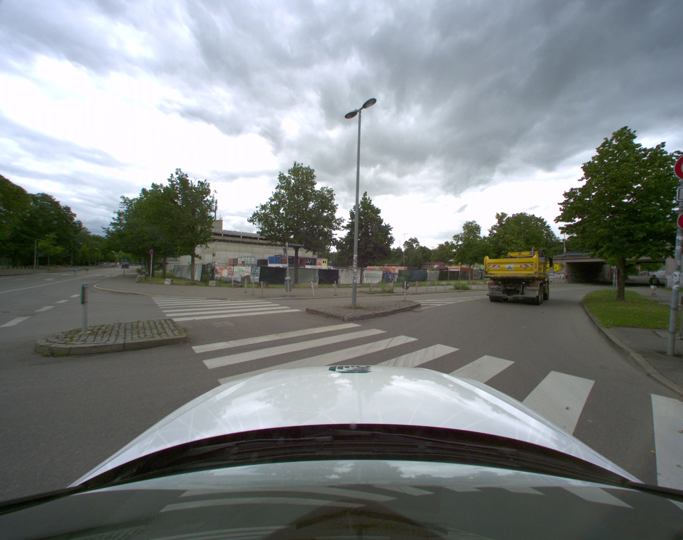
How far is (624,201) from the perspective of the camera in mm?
12809

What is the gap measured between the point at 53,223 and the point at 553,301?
90777 mm

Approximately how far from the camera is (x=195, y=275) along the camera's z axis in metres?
27.7

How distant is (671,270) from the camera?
36.6 meters

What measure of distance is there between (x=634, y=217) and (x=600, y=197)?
1727 millimetres

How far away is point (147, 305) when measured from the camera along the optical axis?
11048 millimetres

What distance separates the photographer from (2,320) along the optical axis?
7439mm

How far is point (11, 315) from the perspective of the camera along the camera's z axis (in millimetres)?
8129

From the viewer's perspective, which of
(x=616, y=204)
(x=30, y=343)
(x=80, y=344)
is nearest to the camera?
(x=80, y=344)

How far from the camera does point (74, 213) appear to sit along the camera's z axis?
206 ft

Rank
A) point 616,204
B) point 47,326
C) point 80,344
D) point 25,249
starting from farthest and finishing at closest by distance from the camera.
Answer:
point 25,249
point 616,204
point 47,326
point 80,344

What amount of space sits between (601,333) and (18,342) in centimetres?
1365

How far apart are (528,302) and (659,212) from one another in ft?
21.8

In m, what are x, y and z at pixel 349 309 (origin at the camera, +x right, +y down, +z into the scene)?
(0.11, 1.54, 9.78)

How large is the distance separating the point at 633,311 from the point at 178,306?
59.0 ft

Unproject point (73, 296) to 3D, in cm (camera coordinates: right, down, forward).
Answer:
(-1495, 152, 1401)

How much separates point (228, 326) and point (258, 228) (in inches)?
619

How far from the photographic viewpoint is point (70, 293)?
15.6 metres

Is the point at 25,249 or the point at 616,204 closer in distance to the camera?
the point at 616,204

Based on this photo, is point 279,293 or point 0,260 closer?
point 279,293

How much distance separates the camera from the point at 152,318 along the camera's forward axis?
8113 millimetres

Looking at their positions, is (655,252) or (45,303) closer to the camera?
(45,303)

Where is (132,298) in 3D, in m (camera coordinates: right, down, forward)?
(-11.49, 1.57, 13.71)
